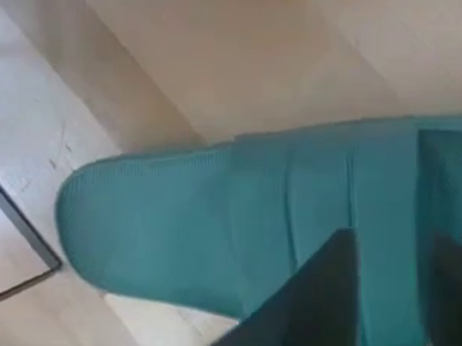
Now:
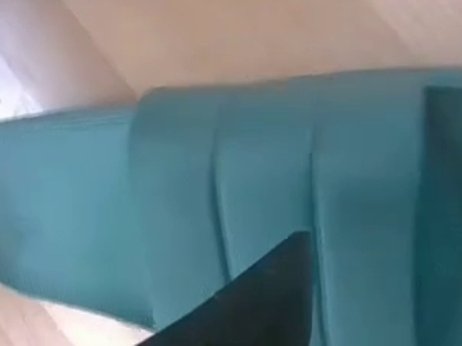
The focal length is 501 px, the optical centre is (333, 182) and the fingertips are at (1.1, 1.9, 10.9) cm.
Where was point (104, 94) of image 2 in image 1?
[172, 134]
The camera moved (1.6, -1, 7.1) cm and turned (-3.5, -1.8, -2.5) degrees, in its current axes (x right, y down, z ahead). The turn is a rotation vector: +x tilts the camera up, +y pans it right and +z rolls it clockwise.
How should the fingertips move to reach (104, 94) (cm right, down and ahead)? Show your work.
Same point in image 1: (172, 134)
Lens distortion: small
Corrected for the turn = (172, 134) rotated by (3.5, 1.8, 2.5) degrees = (191, 97)
Disparity in x = 191 − 104 = 87 px
Pixels from centre = 191 − 333 = -142 px
Depth = (focal length × move right − pixels from centre × move ahead) / disparity = (501 × 1.6 − (-142) × 7.1) / 87 = (801.6 − (-1008.2)) / 87 = 1809.8 / 87 = 20.8 cm
Right of the camera = (x − centre x) × depth / focal length = (104 − 333) × 20.8 / 501 = -9.5 cm
Down from the camera = (y − centre y) × depth / focal length = (94 − 182) × 20.8 / 501 = -3.7 cm
Offset = (right, down, depth) − fingertips = (-9.5, -3.7, 20.8) − (1.1, 1.9, 10.9) = (-10.6, -5.6, 9.9) cm
Between the fingers? no
